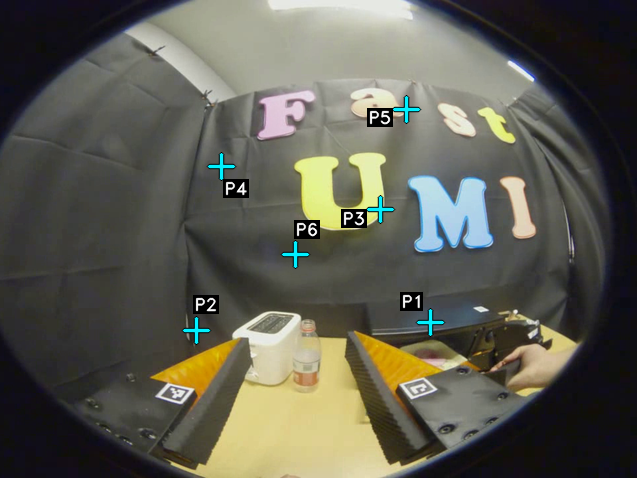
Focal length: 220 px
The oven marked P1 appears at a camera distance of 15.8 inches.
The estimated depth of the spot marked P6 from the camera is 30.0 inches.
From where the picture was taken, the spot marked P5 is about 31.7 inches away.
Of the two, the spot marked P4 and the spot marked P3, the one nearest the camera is the spot marked P3.
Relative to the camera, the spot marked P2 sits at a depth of 29.7 inches.
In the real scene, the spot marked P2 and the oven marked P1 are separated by 35.7 inches, point to point.
